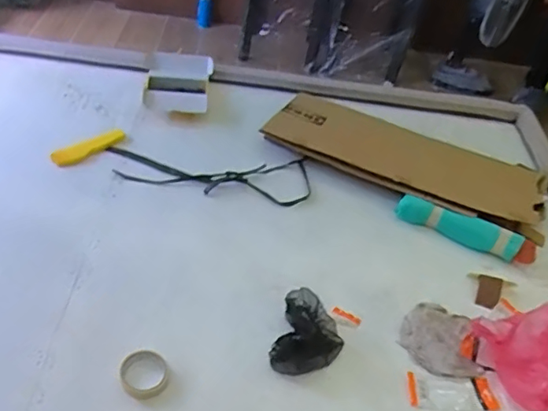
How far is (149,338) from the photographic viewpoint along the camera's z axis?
1041 mm

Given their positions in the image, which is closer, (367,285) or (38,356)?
(38,356)

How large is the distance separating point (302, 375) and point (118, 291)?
1.360 ft

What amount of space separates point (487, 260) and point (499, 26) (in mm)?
1605

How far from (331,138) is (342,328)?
640mm

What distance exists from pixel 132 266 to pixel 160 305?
126mm

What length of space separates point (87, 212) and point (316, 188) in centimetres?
59.5

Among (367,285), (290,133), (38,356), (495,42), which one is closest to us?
(38,356)

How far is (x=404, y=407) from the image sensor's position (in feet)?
3.36

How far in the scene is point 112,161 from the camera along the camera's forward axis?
1429 millimetres

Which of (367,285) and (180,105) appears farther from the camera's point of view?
(180,105)

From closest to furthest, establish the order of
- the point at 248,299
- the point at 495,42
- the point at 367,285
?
the point at 248,299 < the point at 367,285 < the point at 495,42

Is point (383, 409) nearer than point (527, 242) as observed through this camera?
Yes

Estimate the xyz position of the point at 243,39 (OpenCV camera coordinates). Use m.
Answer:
(-0.151, -0.807, 2.670)

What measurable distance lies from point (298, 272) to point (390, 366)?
0.930ft

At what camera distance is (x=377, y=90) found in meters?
1.98

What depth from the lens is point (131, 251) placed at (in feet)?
3.95

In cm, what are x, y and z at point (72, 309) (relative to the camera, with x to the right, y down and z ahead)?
(-41.0, 21.0, 106.4)

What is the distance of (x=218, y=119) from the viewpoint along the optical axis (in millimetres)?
1585

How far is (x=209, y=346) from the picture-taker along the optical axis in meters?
1.04

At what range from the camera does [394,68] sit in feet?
8.81

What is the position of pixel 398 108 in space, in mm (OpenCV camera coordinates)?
(431, -336, 1936)

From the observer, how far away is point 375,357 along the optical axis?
3.588 ft
